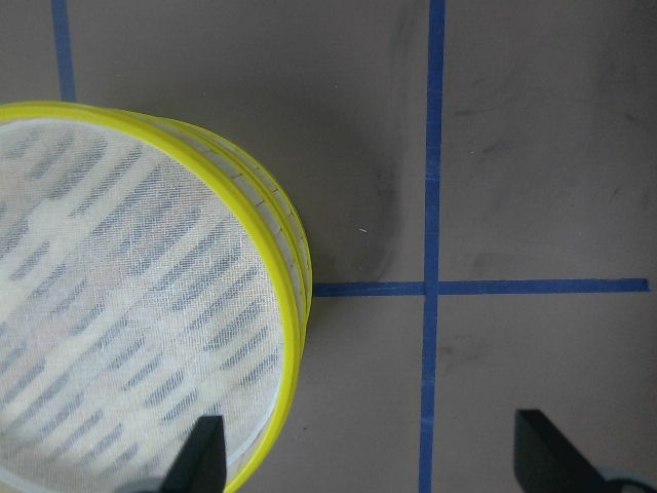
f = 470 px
Which sits further from the lens, the spot at pixel [214, 213] or the spot at pixel [341, 239]?
Answer:
the spot at pixel [341, 239]
Which sits further from the lens, the spot at pixel [184, 191] or the spot at pixel [200, 107]?
Answer:
the spot at pixel [200, 107]
Which sits further from the lens, the spot at pixel [329, 478] or the spot at pixel [162, 279]?
Answer:
the spot at pixel [329, 478]
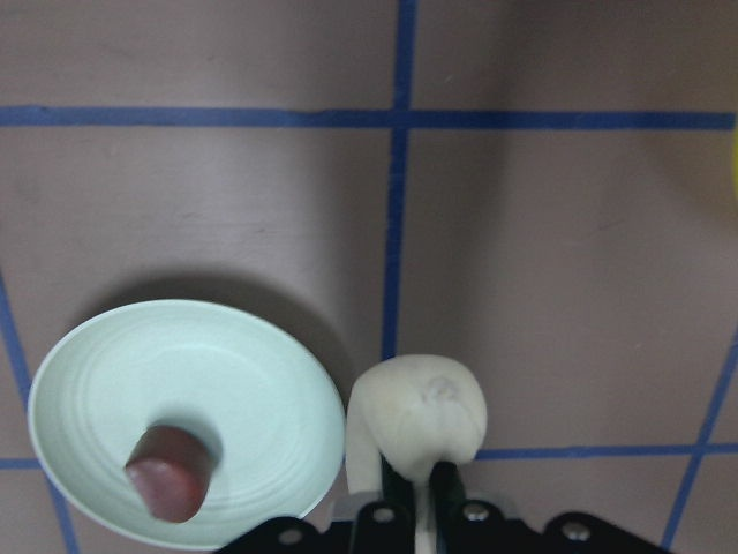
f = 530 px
Which sits further from the lens, the spot at pixel [28, 242] or the spot at pixel [539, 483]?
Answer:
the spot at pixel [539, 483]
Which sits further from the lens, the spot at pixel [536, 231] or the spot at pixel [447, 518]?
Answer:
the spot at pixel [536, 231]
